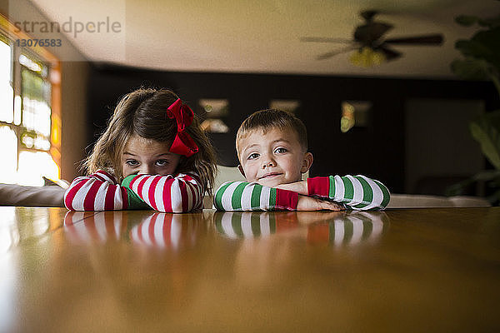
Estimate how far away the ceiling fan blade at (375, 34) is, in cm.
330.1
